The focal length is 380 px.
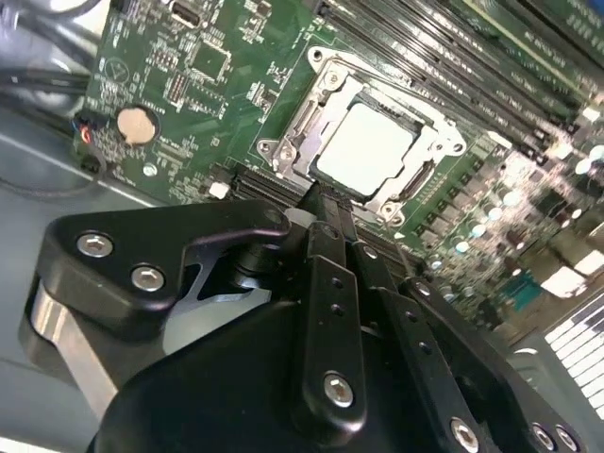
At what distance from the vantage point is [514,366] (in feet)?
0.76

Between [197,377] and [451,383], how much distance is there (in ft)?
0.17

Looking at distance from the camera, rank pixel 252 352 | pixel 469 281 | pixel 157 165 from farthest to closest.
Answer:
pixel 469 281, pixel 157 165, pixel 252 352

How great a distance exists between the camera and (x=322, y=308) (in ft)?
0.27

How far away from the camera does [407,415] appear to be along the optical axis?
7.3cm

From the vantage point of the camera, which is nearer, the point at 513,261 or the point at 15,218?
the point at 15,218

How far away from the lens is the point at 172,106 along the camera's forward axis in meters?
0.20

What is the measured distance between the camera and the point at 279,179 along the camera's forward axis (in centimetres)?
22.4

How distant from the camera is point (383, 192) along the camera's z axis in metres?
0.22

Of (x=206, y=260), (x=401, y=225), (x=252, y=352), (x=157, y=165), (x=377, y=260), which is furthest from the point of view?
(x=401, y=225)

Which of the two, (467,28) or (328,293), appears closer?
(328,293)

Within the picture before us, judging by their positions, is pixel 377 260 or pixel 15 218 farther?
pixel 15 218

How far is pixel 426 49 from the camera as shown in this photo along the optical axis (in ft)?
0.60

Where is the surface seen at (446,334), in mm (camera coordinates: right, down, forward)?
(42, 32, 106)

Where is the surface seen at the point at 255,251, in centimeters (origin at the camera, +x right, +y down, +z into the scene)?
(-1.3, 0.8, 11.0)

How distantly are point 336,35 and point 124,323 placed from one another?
0.550ft

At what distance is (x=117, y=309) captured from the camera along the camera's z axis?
0.07 meters

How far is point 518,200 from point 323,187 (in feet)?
0.47

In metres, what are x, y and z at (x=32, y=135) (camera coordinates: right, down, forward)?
(-0.157, -0.052, 0.217)

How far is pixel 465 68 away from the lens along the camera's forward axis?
18.9cm

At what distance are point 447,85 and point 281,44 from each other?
0.290ft

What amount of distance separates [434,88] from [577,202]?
122mm

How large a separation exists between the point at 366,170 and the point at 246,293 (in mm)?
123
